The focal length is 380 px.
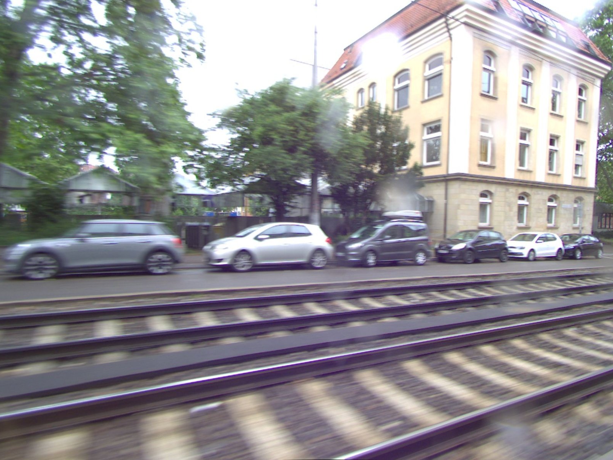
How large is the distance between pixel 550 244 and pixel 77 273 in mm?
20780

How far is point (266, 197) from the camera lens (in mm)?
18216

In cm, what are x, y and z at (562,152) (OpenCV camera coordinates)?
(1934, -563, 2730)

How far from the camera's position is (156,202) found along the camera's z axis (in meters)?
16.0

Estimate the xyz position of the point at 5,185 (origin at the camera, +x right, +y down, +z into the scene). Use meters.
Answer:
(-13.73, -1.97, 18.33)

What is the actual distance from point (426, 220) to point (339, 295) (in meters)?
18.3

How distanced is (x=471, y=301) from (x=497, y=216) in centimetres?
1924

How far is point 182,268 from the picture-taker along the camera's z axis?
1105 centimetres

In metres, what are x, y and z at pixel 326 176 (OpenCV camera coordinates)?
(0.86, -2.12, 15.51)

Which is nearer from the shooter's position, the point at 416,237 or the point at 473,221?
the point at 416,237

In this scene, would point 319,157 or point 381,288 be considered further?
point 319,157

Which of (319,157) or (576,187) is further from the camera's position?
(576,187)

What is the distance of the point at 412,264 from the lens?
1363 centimetres

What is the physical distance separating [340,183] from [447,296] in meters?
10.8

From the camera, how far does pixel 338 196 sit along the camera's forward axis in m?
18.4

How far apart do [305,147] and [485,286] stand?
8.47m

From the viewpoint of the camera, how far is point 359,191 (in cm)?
1892

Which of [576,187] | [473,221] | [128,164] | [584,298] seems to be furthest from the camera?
[576,187]

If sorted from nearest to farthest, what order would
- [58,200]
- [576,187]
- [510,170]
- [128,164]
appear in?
[128,164] < [58,200] < [510,170] < [576,187]

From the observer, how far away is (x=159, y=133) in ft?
46.4

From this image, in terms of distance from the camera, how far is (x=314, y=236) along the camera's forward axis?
12639mm

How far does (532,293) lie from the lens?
8.10 m

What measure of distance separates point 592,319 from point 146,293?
7678 mm
